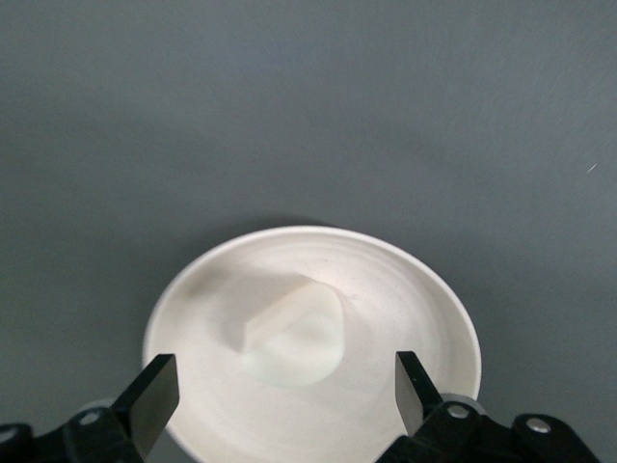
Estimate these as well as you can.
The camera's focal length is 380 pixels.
My fingers reach the plate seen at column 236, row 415 once I move 2 inches to the left, 3 inches down and 3 inches forward.
